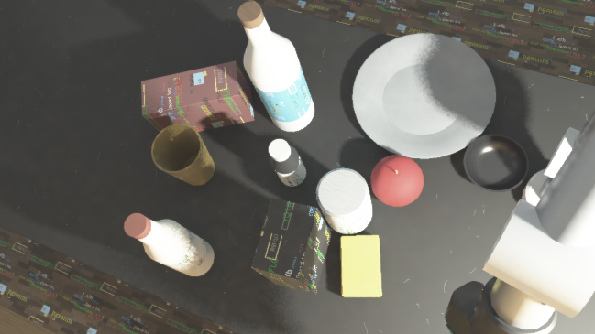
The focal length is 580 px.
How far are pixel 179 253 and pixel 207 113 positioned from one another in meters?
0.257

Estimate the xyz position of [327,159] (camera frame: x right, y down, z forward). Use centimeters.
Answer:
(4.9, -1.2, 94.8)

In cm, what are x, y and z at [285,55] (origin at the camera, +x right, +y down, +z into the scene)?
(-1.7, -15.4, 78.9)

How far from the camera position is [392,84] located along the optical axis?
38.10 inches

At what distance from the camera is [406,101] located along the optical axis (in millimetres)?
954

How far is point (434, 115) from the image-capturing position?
36.91 inches

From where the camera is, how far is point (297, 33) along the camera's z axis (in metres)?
1.037

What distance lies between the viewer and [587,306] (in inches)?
32.05

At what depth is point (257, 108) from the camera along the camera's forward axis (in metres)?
1.002

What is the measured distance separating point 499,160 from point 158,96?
0.547 metres

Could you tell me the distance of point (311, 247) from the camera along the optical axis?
77.3 centimetres

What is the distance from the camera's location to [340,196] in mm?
810

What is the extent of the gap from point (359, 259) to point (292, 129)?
24.8cm

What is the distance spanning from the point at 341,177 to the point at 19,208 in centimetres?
59.6

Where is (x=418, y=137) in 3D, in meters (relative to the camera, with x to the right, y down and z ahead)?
(0.193, -0.047, 0.927)

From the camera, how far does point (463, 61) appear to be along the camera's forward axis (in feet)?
3.113
